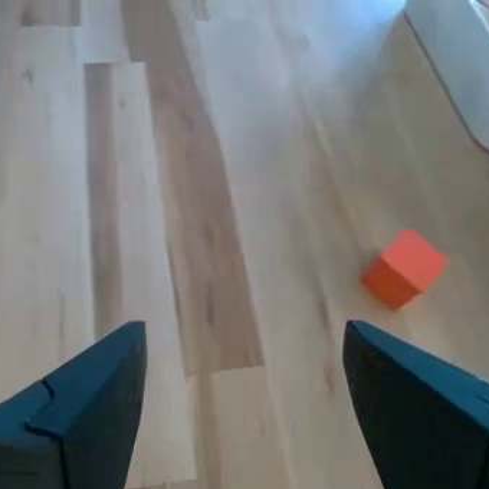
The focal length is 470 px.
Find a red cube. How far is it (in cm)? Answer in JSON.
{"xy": [406, 269], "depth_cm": 25.3}
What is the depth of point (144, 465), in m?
0.219
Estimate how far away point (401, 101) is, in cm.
35.5
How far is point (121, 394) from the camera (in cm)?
8.3
